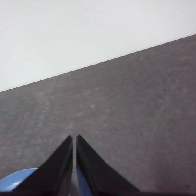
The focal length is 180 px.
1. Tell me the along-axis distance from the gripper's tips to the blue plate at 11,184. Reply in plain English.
About 17.4 cm, forward only.
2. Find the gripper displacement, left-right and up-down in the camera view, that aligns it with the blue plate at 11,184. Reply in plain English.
Needs 12.3 cm to the left and 21.9 cm down to point at the blue plate at 11,184.
